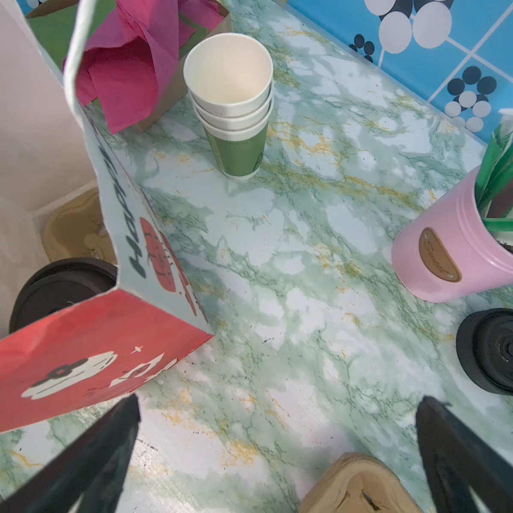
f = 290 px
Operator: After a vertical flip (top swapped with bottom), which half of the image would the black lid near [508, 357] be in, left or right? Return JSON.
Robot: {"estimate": "right"}
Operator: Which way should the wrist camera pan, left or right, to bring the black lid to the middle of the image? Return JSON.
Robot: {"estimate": "right"}
